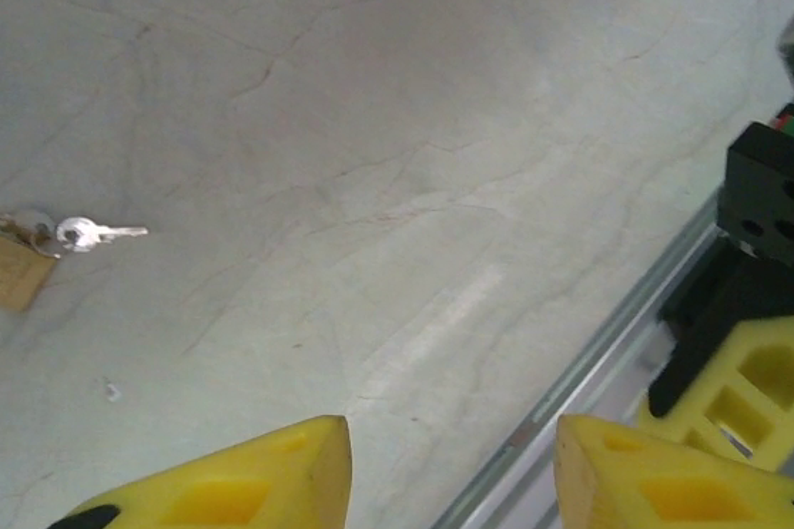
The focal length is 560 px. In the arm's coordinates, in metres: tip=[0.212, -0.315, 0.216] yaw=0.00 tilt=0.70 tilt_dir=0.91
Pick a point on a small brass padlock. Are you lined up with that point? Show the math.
Small brass padlock: pixel (26, 267)
Spot straight below the gripper: (262, 335)
Offset right in the picture ≈ -0.093 m
Offset up in the picture ≈ 0.032 m
Picture right, in the arm's axes = (cos(yaw), sin(yaw)) = (cos(0.00), sin(0.00)) = (1.000, 0.000)
Picture up, in the arm's axes = (-sin(yaw), cos(yaw)) = (0.000, 1.000)
Move = offset right × picture right + offset up × picture up = -0.093 × (1.000, 0.000) + 0.032 × (0.000, 1.000) = (-0.093, 0.032) m
Target = tip + move = (0.212, -0.315) + (-0.093, 0.032) = (0.119, -0.283) m
Length of the move = √((-0.093)² + 0.032²) = 0.098 m
Lined up (within 0.02 m)? 0.098 ≥ 0.02, so no
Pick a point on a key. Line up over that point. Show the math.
Key: pixel (80, 234)
Spot straight below the gripper: (262, 335)
Offset right in the picture ≈ -0.076 m
Offset up in the picture ≈ 0.046 m
Picture right, in the arm's axes = (cos(yaw), sin(yaw)) = (cos(0.00), sin(0.00)) = (1.000, 0.000)
Picture up, in the arm's axes = (-sin(yaw), cos(yaw)) = (0.000, 1.000)
Move = offset right × picture right + offset up × picture up = -0.076 × (1.000, 0.000) + 0.046 × (0.000, 1.000) = (-0.076, 0.046) m
Target = tip + move = (0.212, -0.315) + (-0.076, 0.046) = (0.136, -0.269) m
Length of the move = √((-0.076)² + 0.046²) = 0.089 m
Already lined up (within 0.02 m)? 0.089 ≥ 0.02, so no
